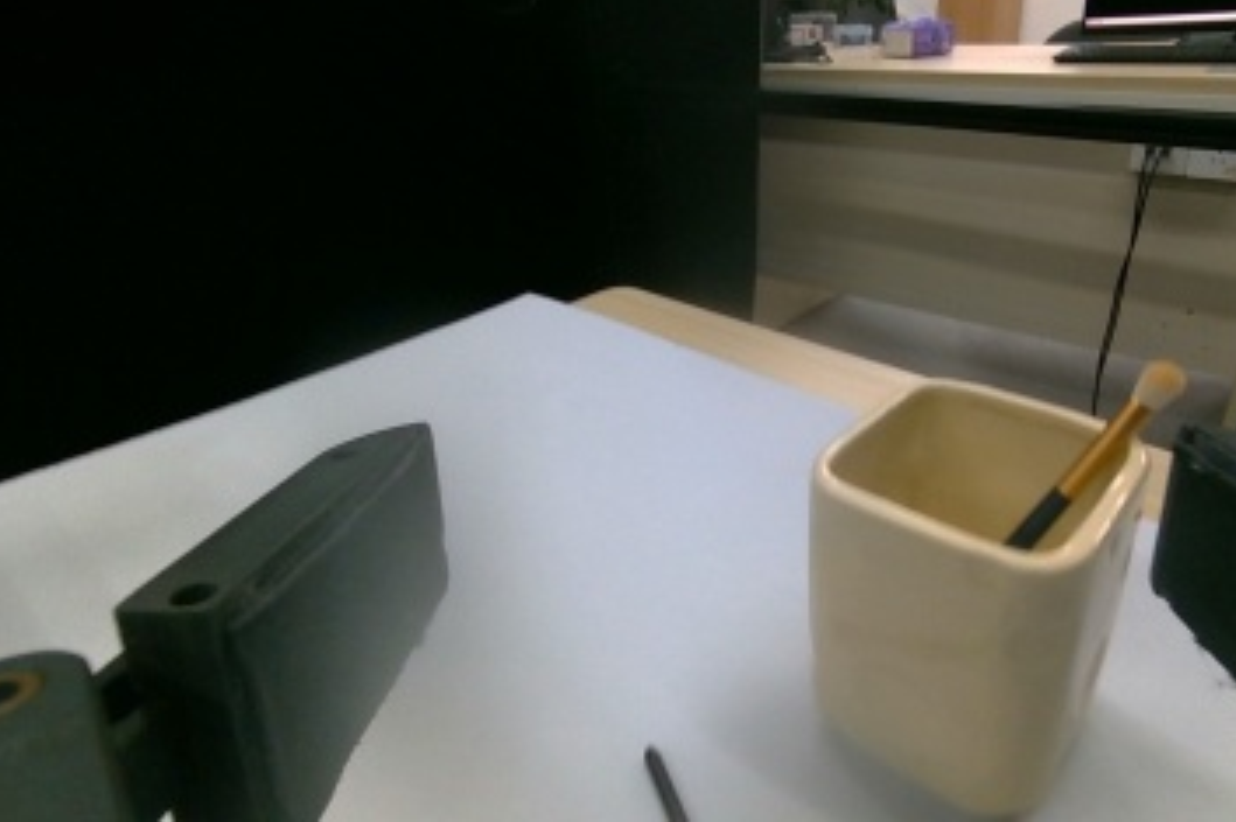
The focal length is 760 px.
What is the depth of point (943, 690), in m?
0.21
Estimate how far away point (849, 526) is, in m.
0.21
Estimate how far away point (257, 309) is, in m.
1.19
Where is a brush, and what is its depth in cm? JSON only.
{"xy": [1160, 376], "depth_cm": 22.0}
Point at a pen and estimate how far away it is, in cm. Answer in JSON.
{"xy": [653, 753], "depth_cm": 26.6}
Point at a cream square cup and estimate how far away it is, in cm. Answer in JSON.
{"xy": [961, 624], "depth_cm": 20.0}
